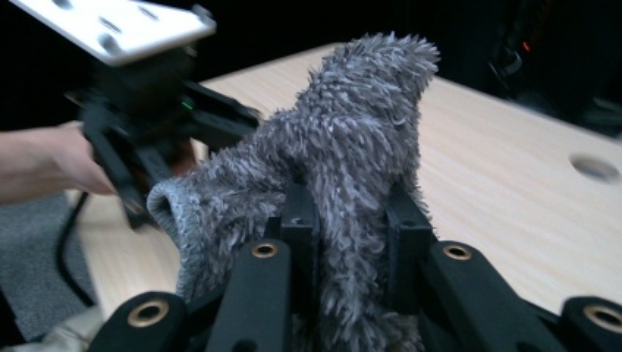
In this photo, does the surface at (434, 97) lie less than 1100 millimetres from the point the shot was taken from? yes
Checking: how far is the surface at (176, 336) from the cloth at (345, 160)? Answer in a sentence. The surface at (176, 336) and the cloth at (345, 160) sit about 53 millimetres from each other.
Figure out whether the cloth at (345, 160) or the surface at (492, 217) is nearer the camera. Answer in a sentence. The surface at (492, 217) and the cloth at (345, 160) differ in depth, and the closer of them is the cloth at (345, 160).
